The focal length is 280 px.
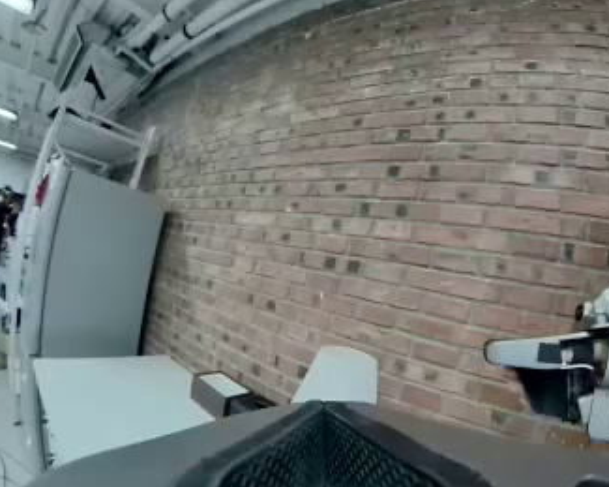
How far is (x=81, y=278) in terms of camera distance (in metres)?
1.095

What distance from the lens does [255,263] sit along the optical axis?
3.403 feet

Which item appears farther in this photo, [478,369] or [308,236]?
[308,236]

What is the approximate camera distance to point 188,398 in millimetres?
911

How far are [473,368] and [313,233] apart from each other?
1.984ft

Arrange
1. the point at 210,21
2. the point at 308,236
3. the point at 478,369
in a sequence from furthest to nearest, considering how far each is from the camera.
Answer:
the point at 210,21, the point at 308,236, the point at 478,369

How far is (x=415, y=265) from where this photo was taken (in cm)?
70.5

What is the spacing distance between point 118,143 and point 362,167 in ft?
5.770

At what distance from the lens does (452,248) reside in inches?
25.90

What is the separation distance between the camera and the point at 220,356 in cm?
105.0

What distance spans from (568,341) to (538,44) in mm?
940

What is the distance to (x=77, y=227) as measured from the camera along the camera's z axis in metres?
1.073

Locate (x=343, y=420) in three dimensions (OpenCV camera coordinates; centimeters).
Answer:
(1.3, 6.2, 8.8)

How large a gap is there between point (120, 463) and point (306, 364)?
0.832m

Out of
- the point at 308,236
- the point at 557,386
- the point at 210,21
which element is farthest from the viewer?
the point at 210,21

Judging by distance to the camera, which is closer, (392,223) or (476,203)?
(476,203)

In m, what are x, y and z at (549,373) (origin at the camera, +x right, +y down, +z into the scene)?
(0.251, 0.131, 0.212)

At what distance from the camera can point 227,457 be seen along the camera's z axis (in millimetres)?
63

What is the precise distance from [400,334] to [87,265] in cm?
131.2

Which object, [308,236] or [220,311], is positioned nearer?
[308,236]

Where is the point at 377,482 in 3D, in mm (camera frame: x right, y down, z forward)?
(21, 72, 67)

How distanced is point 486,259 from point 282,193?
2.332ft

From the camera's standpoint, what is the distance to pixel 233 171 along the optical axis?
4.078 feet
